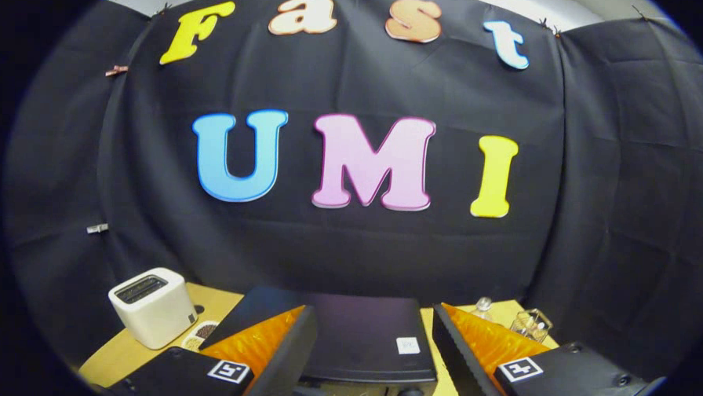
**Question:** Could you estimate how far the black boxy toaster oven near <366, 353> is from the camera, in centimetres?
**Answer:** Around 28.5 centimetres.

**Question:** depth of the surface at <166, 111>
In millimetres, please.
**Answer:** Close to 745 millimetres.

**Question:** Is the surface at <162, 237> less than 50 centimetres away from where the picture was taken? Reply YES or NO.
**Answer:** NO

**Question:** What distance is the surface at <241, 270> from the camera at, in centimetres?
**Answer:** About 84.4 centimetres from the camera.

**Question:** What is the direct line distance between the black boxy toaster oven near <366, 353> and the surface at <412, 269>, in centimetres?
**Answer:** Somewhere around 58.5 centimetres.

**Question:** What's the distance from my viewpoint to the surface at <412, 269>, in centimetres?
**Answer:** It's 83.6 centimetres away.

